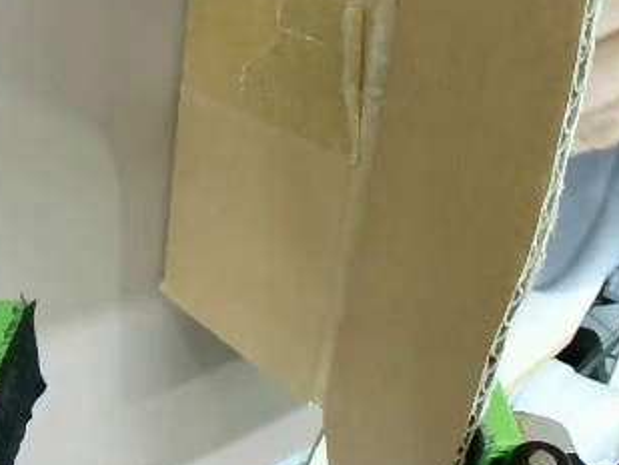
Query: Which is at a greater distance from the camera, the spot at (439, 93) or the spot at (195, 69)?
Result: The spot at (195, 69)
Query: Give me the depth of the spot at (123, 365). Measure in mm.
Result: 339 mm
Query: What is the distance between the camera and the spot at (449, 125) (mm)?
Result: 177 mm
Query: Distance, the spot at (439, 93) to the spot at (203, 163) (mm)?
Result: 135 mm
